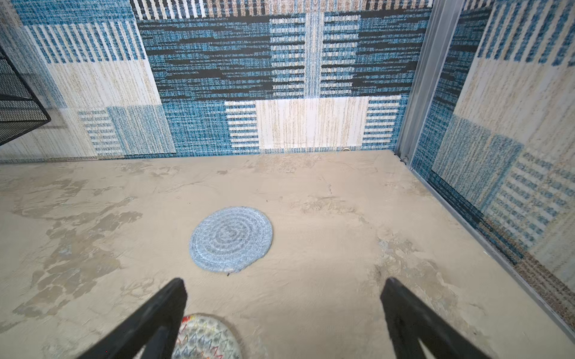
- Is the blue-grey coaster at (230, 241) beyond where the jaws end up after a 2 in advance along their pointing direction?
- Yes
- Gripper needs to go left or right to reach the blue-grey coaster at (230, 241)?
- Left
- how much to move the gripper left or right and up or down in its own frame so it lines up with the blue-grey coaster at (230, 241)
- Left: 2.7 in, then down: 4.0 in
